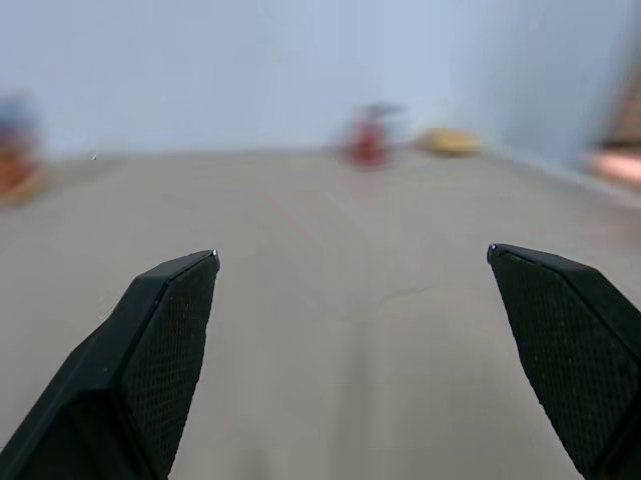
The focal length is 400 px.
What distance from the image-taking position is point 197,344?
0.281 feet

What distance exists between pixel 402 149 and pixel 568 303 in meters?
0.731

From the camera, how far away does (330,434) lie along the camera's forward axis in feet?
0.644

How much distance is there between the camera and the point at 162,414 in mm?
67

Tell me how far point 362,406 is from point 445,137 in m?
0.663

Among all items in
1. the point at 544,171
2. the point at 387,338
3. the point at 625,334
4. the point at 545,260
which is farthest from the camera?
the point at 544,171

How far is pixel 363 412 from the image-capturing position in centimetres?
21.1

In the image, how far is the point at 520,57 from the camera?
795 mm

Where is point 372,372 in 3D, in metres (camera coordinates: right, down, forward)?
(0.031, 0.081, 0.239)

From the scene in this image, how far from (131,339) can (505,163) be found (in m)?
0.831

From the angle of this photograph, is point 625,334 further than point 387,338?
No

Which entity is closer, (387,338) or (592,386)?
(592,386)

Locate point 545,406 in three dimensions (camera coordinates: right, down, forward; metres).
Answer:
(0.045, 0.034, 0.077)

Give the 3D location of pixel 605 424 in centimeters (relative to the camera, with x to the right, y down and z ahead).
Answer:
(4.6, 3.0, 6.2)

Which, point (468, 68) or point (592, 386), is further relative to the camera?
point (468, 68)

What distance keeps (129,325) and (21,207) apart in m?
0.417

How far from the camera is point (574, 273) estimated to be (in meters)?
0.074

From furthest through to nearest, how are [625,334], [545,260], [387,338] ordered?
[387,338] > [545,260] > [625,334]

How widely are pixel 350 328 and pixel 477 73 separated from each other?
703 mm

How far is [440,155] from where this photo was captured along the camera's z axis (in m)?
0.767

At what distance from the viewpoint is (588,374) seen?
0.216 ft

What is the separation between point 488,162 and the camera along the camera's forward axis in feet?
2.517

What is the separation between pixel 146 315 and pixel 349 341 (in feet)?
0.690
